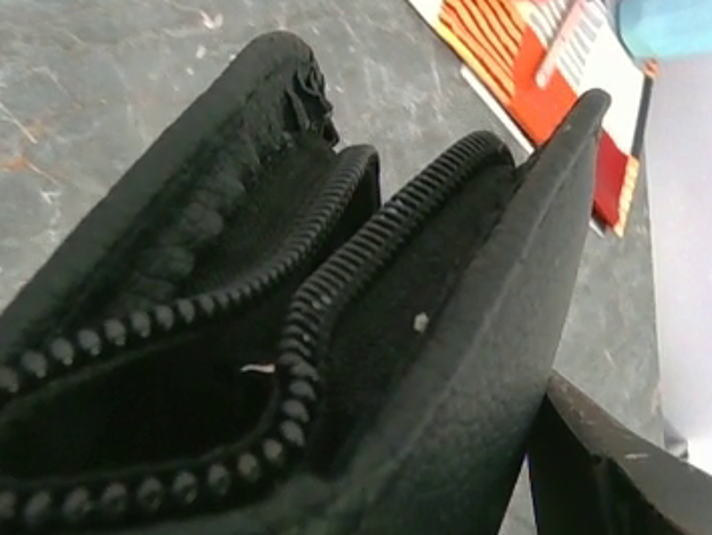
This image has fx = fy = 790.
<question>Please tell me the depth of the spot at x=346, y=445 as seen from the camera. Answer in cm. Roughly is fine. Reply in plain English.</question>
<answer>6 cm.</answer>
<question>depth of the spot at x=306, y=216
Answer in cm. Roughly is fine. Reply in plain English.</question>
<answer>That's 10 cm.</answer>
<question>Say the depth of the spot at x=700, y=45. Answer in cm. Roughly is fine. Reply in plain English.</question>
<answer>70 cm from the camera.</answer>
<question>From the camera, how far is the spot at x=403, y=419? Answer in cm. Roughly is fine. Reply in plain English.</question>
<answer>About 6 cm.</answer>
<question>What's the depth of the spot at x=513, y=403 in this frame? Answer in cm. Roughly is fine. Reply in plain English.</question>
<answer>Roughly 10 cm from the viewpoint.</answer>
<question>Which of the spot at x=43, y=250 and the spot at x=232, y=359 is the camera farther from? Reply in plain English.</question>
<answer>Probably the spot at x=43, y=250.</answer>
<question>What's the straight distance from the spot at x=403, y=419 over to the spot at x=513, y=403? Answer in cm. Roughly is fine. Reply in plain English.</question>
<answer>4 cm</answer>
